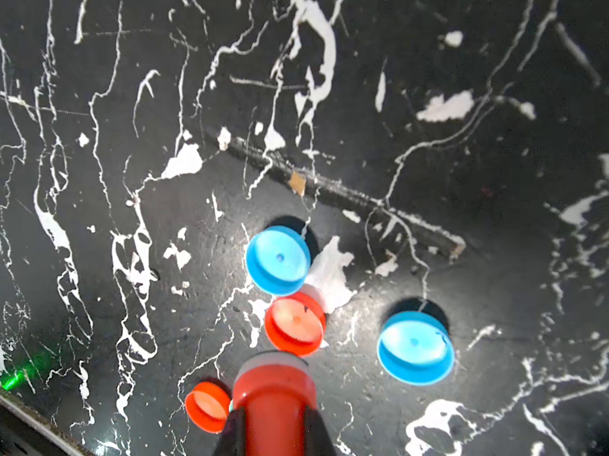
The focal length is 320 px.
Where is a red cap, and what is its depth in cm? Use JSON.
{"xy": [295, 317], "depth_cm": 13.8}
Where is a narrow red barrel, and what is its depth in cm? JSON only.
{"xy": [273, 384], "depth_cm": 9.1}
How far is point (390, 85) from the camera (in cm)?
9.9
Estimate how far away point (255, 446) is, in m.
0.077
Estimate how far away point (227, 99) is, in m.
0.119
